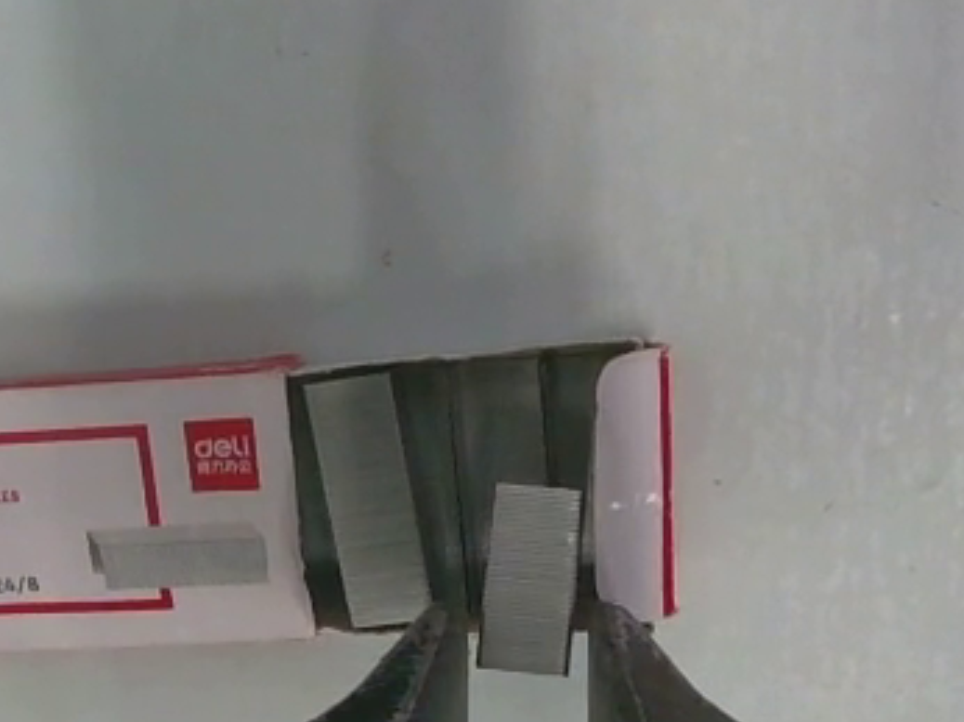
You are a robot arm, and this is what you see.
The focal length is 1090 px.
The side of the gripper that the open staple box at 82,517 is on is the left.
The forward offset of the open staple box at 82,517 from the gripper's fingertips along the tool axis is 1.7 cm.
